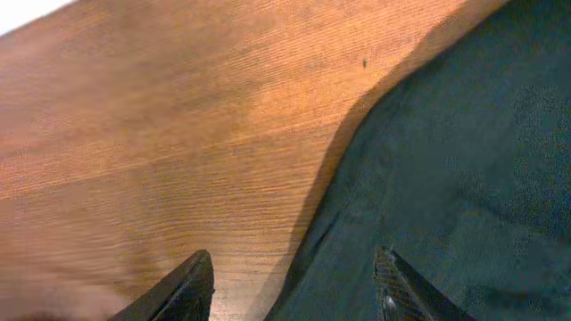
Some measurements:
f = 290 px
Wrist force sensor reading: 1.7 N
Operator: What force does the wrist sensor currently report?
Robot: 1.7 N
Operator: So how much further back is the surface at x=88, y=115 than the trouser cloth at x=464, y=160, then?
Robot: Around 0.072 metres.
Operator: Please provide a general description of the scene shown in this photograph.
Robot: A dark piece of fabric lies on a brown wood-grained surface, covering much of the right side of the view. Dark gripper fingertips are visible along the bottom edge, and a plain white area appears in the upper left corner.
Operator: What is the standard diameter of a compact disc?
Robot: 12 centimetres
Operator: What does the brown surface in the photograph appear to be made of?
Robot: Wood
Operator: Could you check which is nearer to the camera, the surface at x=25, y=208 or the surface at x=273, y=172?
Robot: The surface at x=273, y=172.
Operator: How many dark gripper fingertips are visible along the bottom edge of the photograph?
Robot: Two
